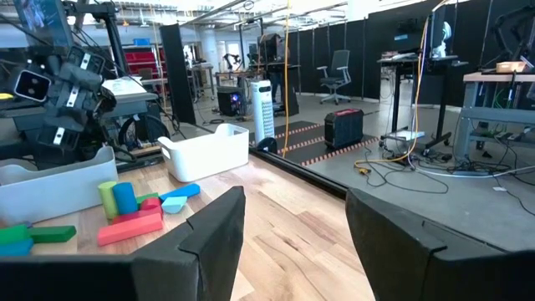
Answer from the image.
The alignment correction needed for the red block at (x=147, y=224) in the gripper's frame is two hundred six millimetres left and two hundred millimetres down.
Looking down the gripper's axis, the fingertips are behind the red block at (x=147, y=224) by two hundred sixty-one millimetres.
